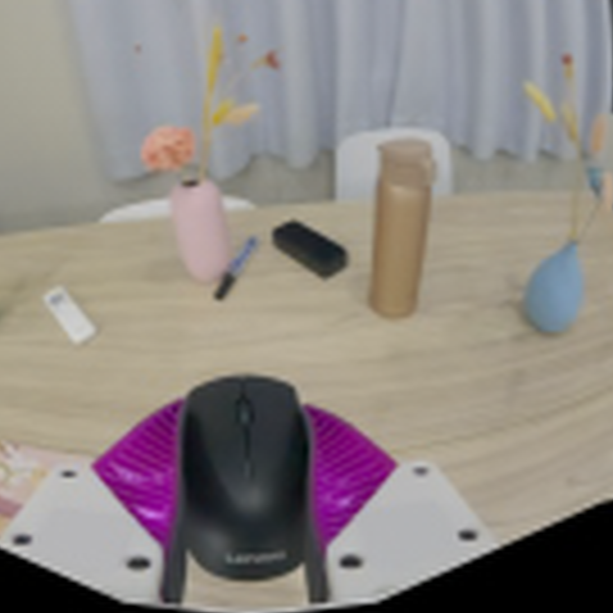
Prompt: Find a light wooden table and give the pixel.
Response: 152,374

Prompt: Need the farther of point 20,143 and point 301,274 from the camera.
Response: Point 20,143.

Prompt: Tell me if the black computer mouse is beyond 15cm from the camera. Reply YES or NO.
Response: NO.

Prompt: Relative to the camera, is point 65,56 nearer than point 188,320? Reply YES or NO.
Response: NO.

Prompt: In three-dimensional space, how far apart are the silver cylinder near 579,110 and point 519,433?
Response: Silver cylinder not found.

Prompt: Point to the blue vase.
Response: 556,288

Prompt: Given point 252,551 and the tan cylinder, return the one closer to the camera.
Response: Point 252,551.

